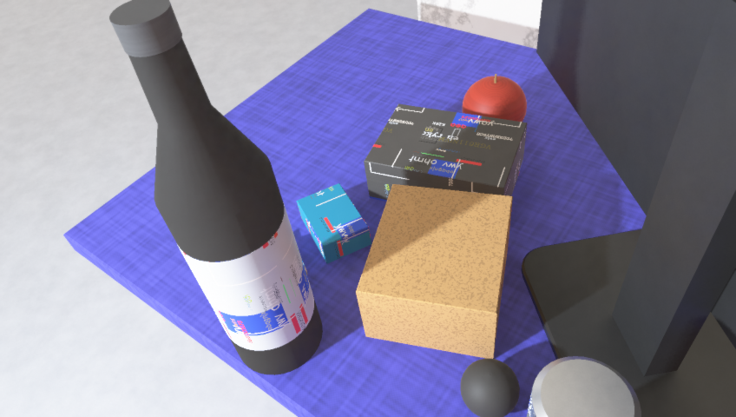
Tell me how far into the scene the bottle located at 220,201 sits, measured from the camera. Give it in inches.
12.9 in

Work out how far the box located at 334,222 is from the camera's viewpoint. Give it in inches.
21.2 in

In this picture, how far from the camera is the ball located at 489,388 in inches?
15.4 in

